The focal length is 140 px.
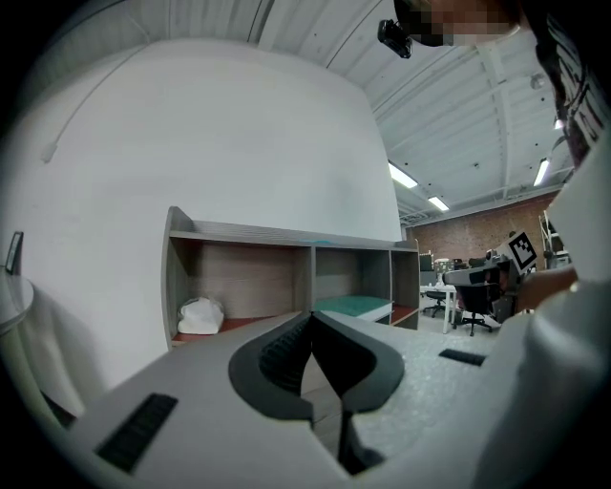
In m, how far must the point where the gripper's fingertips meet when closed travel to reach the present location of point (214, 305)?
0.321

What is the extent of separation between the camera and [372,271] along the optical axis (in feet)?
1.735

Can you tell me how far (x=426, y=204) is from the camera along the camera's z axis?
3.561m

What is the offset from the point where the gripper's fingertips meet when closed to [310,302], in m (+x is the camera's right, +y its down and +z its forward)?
(-0.001, 0.086, 0.214)

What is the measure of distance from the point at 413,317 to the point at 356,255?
43.1cm

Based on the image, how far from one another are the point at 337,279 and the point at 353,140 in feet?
2.437

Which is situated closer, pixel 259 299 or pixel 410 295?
pixel 259 299

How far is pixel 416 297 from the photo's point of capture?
1.832ft

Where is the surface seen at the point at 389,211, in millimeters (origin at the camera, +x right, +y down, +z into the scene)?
(460, -176, 732)

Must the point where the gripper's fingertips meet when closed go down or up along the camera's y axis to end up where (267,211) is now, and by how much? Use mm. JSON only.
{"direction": "up", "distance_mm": 152}

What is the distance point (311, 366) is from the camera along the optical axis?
423 mm

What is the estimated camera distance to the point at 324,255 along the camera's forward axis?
0.507m

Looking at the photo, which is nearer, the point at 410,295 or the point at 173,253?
the point at 173,253

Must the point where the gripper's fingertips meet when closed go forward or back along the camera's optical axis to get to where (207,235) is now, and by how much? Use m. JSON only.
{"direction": "forward", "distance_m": 0.132}

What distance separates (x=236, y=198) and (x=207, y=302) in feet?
0.972

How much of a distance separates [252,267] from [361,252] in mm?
431

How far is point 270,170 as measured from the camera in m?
0.453

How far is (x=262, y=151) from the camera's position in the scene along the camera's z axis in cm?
44.5

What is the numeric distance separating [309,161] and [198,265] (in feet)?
1.737

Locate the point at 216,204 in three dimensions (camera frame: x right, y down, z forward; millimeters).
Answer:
(-263, -110, 367)

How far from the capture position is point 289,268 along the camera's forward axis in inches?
17.47

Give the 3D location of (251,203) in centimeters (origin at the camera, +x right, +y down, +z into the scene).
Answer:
(-17.1, -12.0, 41.4)

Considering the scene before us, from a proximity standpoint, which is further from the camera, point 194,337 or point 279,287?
point 279,287

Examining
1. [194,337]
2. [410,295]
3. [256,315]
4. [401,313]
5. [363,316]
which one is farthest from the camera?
[410,295]

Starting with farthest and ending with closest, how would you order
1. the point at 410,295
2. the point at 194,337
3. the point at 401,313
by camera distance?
the point at 410,295
the point at 401,313
the point at 194,337

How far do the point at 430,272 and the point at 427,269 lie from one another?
0.279 ft

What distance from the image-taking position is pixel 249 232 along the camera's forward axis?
391 millimetres
